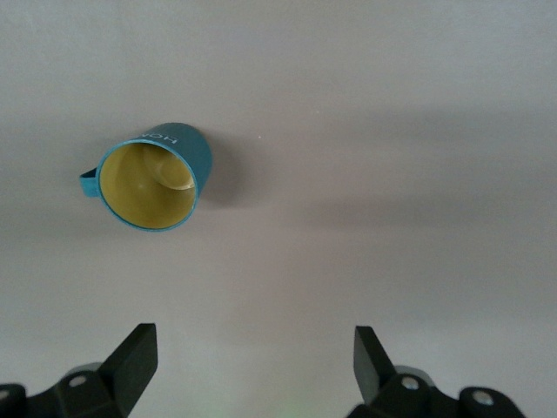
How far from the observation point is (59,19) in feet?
1.00

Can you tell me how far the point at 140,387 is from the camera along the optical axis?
13.4 cm

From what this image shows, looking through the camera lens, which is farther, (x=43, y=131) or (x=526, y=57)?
(x=43, y=131)

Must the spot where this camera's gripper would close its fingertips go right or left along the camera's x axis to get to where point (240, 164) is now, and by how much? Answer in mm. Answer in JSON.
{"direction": "left", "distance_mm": 33}

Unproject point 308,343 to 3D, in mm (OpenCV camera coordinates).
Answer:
(39, 187, 472)

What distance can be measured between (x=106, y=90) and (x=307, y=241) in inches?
10.56

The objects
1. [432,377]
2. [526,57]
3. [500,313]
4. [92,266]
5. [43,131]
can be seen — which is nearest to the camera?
[526,57]

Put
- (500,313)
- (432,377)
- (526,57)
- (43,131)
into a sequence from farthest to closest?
(432,377), (500,313), (43,131), (526,57)

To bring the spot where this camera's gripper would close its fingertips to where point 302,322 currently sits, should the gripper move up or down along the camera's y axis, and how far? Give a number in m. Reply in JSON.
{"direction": "down", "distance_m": 0.092}

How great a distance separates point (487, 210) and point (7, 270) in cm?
58.8

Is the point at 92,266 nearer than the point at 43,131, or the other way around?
the point at 43,131

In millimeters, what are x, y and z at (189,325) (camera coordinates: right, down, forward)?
(-124, 156, 456)

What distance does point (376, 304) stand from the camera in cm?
44.4

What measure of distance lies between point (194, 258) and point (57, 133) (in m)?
0.20

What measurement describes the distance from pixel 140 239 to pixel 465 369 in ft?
1.62

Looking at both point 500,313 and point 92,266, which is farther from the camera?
point 500,313

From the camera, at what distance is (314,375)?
19.63 inches

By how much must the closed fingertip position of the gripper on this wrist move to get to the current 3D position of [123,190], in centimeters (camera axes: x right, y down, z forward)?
(-13.5, -7.8, 14.7)

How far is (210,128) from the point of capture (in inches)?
13.74

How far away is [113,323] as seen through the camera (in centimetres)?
45.3

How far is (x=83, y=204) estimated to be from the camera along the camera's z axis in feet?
1.25

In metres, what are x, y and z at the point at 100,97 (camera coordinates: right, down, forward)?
(-0.181, -0.114, 0.335)

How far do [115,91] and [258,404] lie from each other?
48.2cm

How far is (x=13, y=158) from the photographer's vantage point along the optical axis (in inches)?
14.14

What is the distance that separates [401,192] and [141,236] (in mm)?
307

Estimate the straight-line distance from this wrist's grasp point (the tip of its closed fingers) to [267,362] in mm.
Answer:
361

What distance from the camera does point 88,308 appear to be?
443 millimetres
